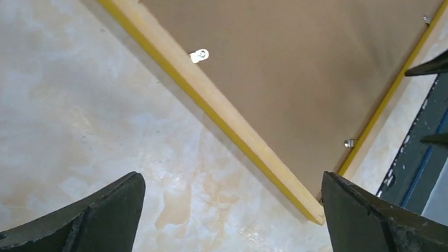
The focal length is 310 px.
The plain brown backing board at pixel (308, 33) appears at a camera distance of 308 mm.
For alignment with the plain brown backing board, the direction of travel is right.
